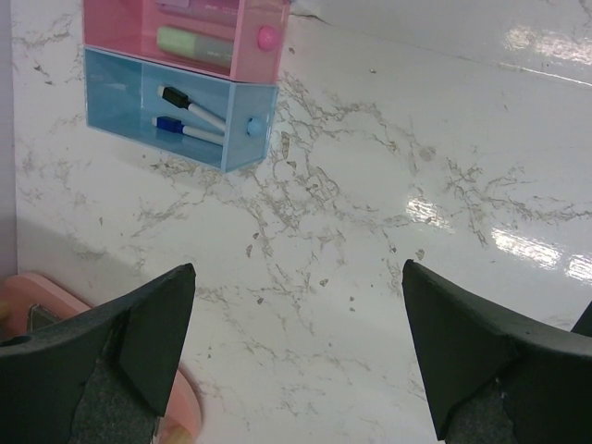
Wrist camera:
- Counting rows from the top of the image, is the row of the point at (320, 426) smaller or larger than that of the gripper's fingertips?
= larger
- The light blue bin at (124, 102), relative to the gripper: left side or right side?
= left
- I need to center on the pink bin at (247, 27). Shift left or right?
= left
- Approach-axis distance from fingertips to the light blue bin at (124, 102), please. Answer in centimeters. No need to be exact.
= 27
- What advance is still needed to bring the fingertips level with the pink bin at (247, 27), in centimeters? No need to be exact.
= 21
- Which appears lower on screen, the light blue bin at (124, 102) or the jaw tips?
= the jaw tips
